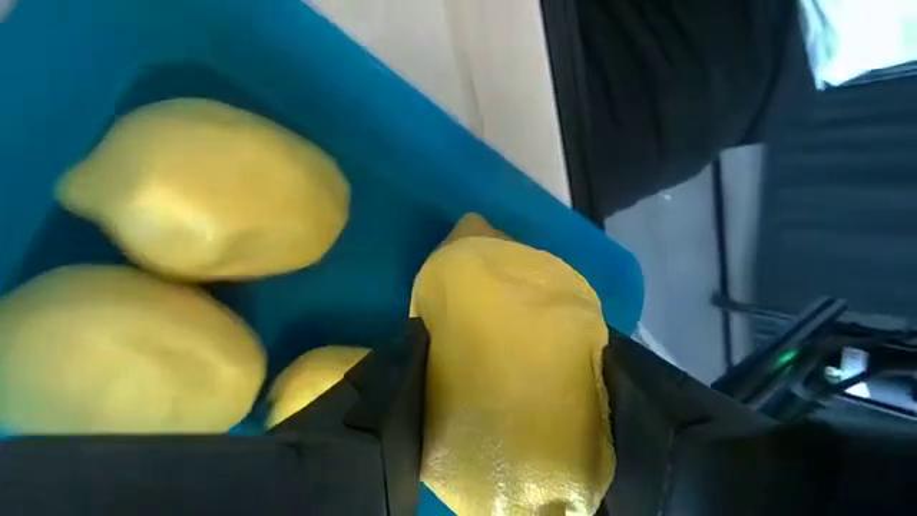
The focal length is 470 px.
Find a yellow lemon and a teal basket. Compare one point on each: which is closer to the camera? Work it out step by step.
Yellow lemon: at (215, 194), depth: about 11.5 cm
Teal basket: at (101, 56), depth: about 13.6 cm
Comparison: 11.5 < 13.6
Answer: yellow lemon
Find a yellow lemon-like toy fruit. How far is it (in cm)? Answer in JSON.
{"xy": [320, 367], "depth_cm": 14.7}
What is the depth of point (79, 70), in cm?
13.2
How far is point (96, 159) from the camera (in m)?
0.116
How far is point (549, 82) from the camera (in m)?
0.229
